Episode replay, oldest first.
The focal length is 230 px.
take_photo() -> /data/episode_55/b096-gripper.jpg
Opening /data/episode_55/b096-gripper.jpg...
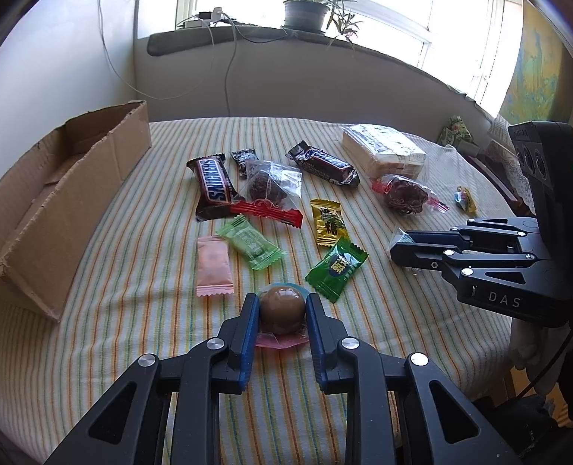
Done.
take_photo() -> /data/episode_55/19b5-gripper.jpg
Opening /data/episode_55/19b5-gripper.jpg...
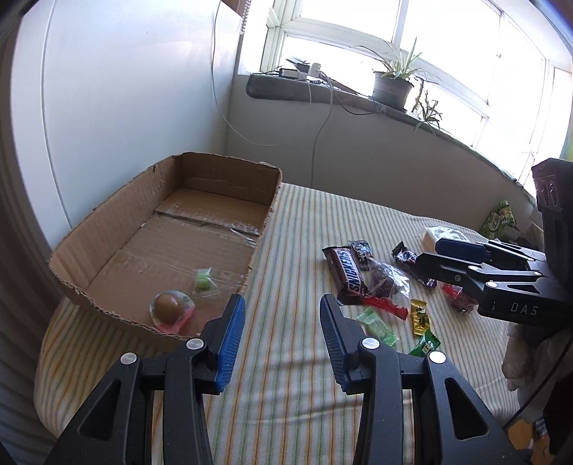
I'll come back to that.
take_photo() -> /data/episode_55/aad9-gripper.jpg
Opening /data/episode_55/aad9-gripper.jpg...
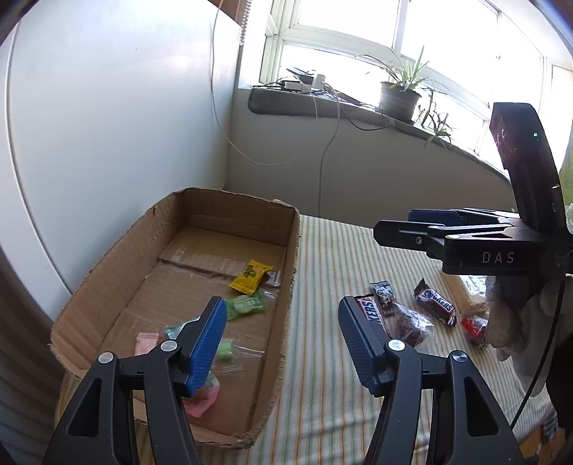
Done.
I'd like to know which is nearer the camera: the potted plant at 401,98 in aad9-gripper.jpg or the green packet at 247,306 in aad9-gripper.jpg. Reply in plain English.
The closer one is the green packet.

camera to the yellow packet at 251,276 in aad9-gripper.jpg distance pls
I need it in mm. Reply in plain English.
It's about 241 mm away.

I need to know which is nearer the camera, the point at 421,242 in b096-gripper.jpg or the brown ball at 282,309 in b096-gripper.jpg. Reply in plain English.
It looks like the brown ball at 282,309 in b096-gripper.jpg is nearer.

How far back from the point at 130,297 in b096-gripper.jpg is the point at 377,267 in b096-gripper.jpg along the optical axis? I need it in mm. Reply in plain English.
47 mm more distance.

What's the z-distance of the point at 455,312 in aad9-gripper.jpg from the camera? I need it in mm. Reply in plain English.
244 mm or so.

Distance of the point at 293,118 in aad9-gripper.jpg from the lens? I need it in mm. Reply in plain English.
It's about 601 mm away.

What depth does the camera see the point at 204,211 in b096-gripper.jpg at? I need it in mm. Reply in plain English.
Depth: 170 mm.

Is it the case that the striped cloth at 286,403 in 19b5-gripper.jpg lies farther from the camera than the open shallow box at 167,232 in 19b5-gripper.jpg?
no

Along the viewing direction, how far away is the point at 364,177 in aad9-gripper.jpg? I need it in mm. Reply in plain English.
Somewhere near 677 mm.

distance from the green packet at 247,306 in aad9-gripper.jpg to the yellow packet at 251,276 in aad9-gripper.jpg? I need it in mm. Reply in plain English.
Somewhere around 36 mm.

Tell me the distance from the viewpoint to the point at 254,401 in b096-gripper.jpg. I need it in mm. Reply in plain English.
The point at 254,401 in b096-gripper.jpg sits about 89 mm away.

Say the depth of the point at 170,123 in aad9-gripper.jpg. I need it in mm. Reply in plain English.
The camera is 300 mm from the point at 170,123 in aad9-gripper.jpg.

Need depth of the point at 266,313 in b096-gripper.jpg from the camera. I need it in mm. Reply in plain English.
Somewhere near 110 mm.

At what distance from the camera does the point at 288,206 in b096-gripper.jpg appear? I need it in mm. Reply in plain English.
171 mm.

